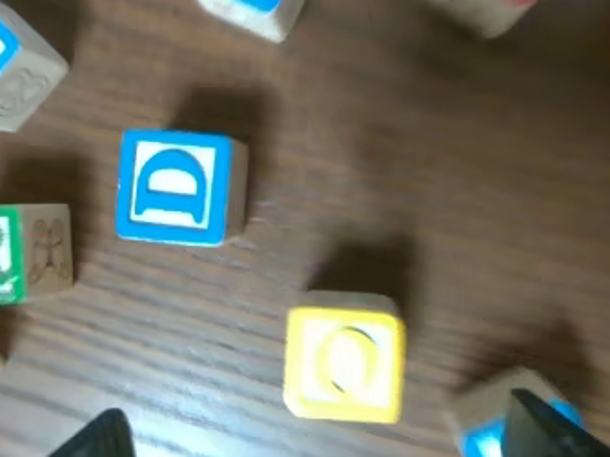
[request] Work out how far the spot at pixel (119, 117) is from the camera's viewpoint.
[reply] 19.3 cm
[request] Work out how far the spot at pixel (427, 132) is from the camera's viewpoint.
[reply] 18.6 cm
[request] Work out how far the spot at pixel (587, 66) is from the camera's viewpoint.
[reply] 18.1 cm
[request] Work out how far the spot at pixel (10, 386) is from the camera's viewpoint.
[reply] 20.0 cm
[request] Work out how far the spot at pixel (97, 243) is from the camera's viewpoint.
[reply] 19.5 cm
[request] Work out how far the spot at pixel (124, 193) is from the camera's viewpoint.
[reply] 16.2 cm
